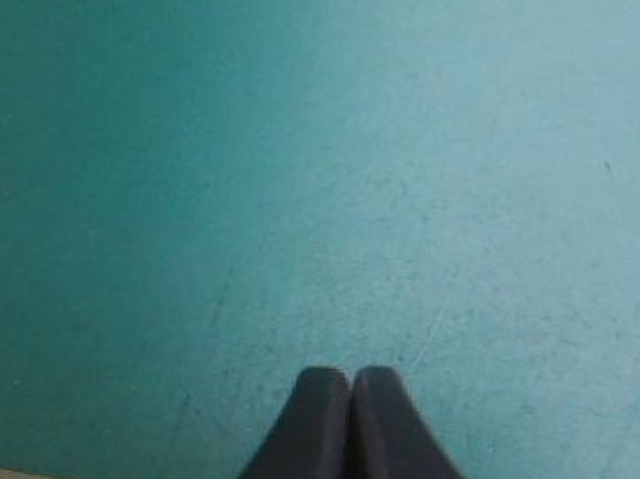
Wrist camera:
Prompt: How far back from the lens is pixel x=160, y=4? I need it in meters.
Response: Maybe 0.416 meters.

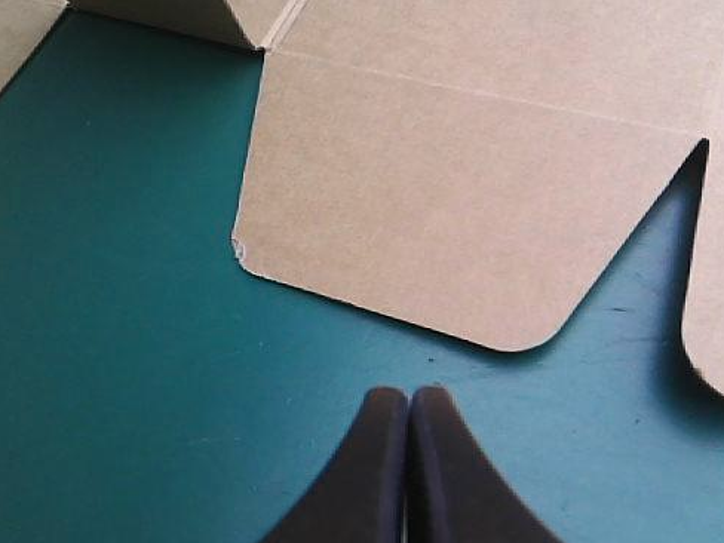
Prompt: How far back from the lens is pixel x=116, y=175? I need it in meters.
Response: Maybe 0.295 meters.

